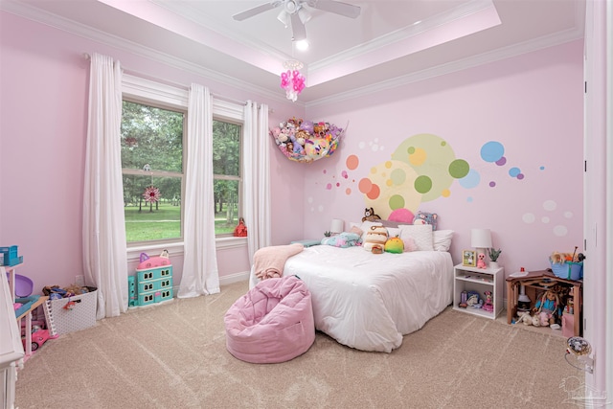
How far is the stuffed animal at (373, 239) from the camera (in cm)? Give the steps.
Edges: (375, 225), (375, 253)
Actual size ~ 32.2 cm
Apparent size = 253 - 225 = 28 px
Focal length ~ 310 px
Depth = focal length * actual size / apparent size = 310 * 32.2 / 28 = 356.5 cm
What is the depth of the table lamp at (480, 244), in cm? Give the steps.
Edges: (487, 228), (487, 258)
Actual size ~ 30.8 cm
Apparent size = 258 - 228 = 30 px
Depth = focal length * actual size / apparent size = 310 * 30.8 / 30 = 318.3 cm
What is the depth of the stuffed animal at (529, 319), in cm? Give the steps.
Edges: (516, 321), (540, 324)
Actual size ~ 21.8 cm
Apparent size = sqrt((540 - 516)**2 + (324 - 321)**2) = 24 px
Depth = focal length * actual size / apparent size = 310 * 21.8 / 24 = 281.6 cm
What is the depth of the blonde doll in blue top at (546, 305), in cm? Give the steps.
Edges: (549, 289), (549, 326)
Actual size ~ 33.2 cm
Apparent size = 326 - 289 = 37 px
Depth = focal length * actual size / apparent size = 310 * 33.2 / 37 = 278.2 cm
